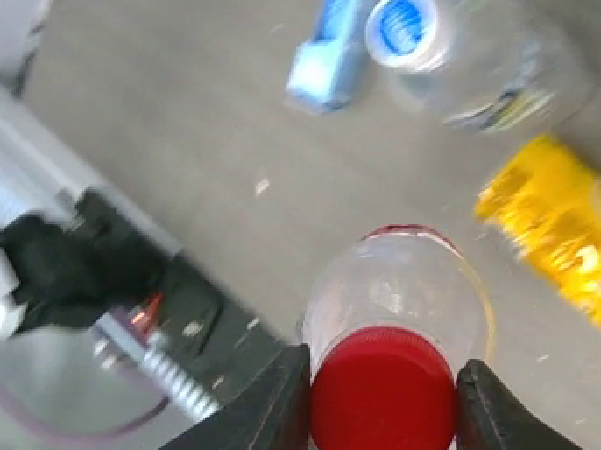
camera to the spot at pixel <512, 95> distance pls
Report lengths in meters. 0.322
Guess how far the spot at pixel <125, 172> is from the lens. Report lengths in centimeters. 68.5
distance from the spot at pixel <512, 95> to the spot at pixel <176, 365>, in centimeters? 44.8
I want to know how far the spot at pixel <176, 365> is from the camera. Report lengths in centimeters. 66.2
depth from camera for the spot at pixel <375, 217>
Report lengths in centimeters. 52.4
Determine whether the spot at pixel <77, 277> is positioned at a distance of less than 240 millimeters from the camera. no
